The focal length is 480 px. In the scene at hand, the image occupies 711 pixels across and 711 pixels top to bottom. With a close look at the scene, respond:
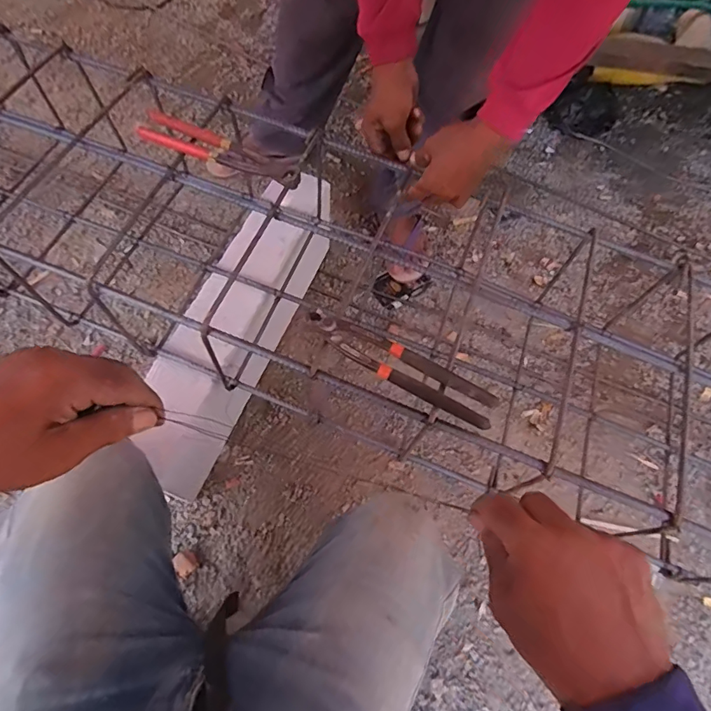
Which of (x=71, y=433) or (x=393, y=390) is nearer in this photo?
(x=71, y=433)

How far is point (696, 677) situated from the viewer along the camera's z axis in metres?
0.727

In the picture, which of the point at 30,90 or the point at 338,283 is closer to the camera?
the point at 338,283

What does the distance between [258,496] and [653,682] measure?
676 millimetres

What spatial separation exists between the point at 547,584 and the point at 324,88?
0.956 metres

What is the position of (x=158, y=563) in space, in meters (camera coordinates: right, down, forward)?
(-0.213, 0.225, 0.514)

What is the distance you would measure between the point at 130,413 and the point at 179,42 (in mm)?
1372

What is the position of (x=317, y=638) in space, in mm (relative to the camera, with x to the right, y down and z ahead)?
(-39, 292, 491)

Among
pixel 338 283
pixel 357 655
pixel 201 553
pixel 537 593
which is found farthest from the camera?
pixel 338 283

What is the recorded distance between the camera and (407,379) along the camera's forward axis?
491 mm

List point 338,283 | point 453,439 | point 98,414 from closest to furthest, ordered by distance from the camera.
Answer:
point 98,414, point 453,439, point 338,283

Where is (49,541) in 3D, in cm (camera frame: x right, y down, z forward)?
(-30.7, 18.7, 47.7)

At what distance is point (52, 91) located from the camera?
120.4cm

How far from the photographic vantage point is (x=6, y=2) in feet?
4.356

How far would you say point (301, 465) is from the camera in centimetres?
84.7

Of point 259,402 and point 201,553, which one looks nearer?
point 201,553

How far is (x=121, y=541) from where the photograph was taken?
506 millimetres

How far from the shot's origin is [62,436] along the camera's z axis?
0.270 meters

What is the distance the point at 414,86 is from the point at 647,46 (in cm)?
89.9

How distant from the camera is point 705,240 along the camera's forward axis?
1.070 metres

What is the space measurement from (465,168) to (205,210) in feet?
2.316

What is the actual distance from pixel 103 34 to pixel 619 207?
1.423 metres

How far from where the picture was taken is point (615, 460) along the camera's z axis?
0.863 m
